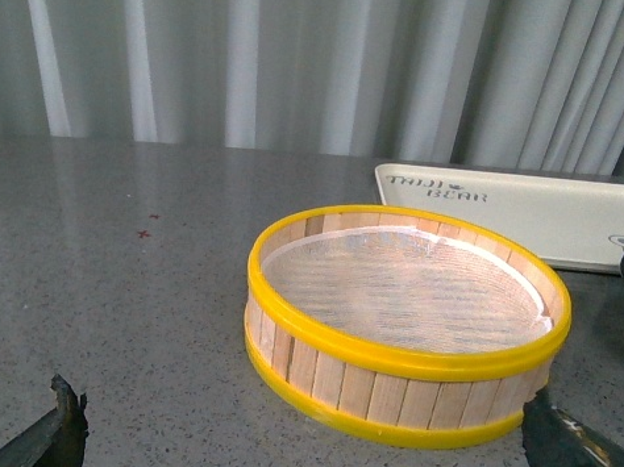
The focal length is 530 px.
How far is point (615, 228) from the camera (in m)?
0.63
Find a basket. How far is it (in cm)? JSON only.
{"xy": [450, 386], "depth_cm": 28.6}
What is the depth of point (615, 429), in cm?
33.4
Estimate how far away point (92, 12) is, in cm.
74.3
